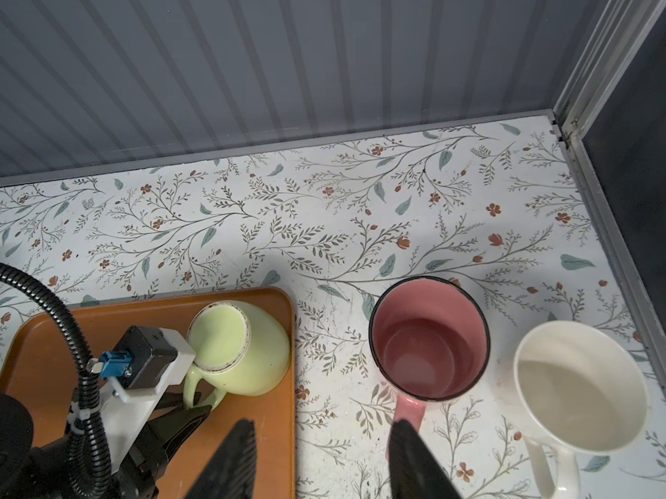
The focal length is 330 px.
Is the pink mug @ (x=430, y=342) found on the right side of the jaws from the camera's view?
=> yes
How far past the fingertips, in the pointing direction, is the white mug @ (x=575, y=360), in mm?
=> Still 149 millimeters.
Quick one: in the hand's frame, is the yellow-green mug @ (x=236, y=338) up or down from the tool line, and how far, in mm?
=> Move the gripper 102 millimeters down.
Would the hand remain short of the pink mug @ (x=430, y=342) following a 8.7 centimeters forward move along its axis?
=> yes
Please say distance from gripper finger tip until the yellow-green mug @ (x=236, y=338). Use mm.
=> About 205 millimeters.
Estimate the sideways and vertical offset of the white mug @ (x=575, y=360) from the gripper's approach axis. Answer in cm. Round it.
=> Move the gripper 21 centimeters to the right and 11 centimeters down.
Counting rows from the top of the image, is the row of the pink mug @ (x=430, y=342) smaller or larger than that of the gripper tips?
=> The row number is smaller for the pink mug @ (x=430, y=342).
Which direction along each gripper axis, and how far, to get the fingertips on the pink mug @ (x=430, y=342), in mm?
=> The TCP reaches the pink mug @ (x=430, y=342) after a tool-frame translation of 107 millimeters to the right, 147 millimeters down and 207 millimeters forward.
